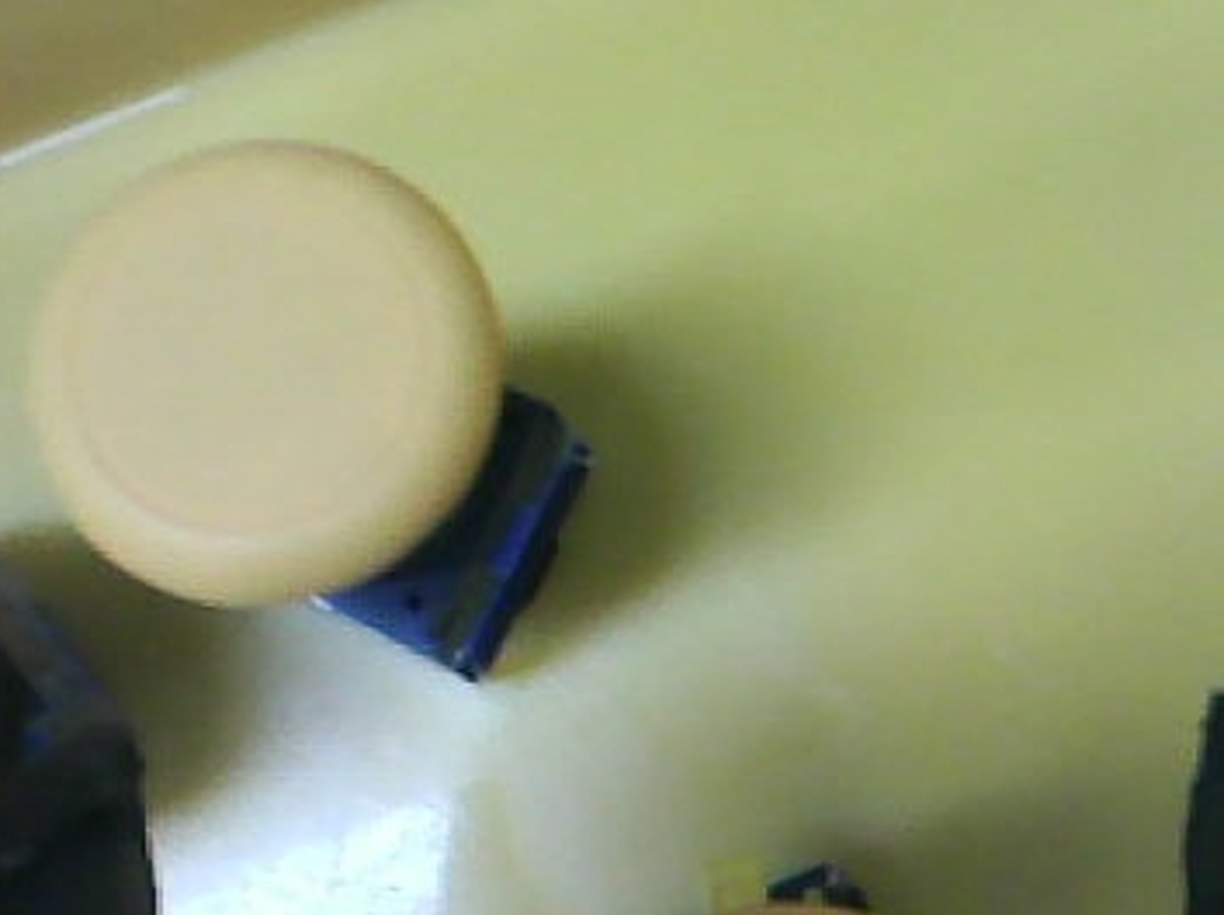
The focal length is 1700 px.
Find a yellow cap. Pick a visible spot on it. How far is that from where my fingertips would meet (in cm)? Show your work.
Where the fingertips would meet: at (704, 844), depth ~ 11.7 cm
Yellow cap: at (268, 348), depth ~ 13.6 cm
Forward = object depth - fingertip depth = 13.6 - 11.7 = 1.9 cm
Right of the fingertips ~ -3.4 cm
Down from the fingertips ~ -3.4 cm
Total distance = sqrt(forward**2 + right**2 + down**2) = sqrt(1.9**2 + (-3.4)**2 + (-3.4)**2) = 5.2 cm
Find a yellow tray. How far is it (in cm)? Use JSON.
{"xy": [1093, 112], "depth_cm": 22.1}
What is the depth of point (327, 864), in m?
0.201
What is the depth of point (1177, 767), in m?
0.200
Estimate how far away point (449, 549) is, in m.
0.169
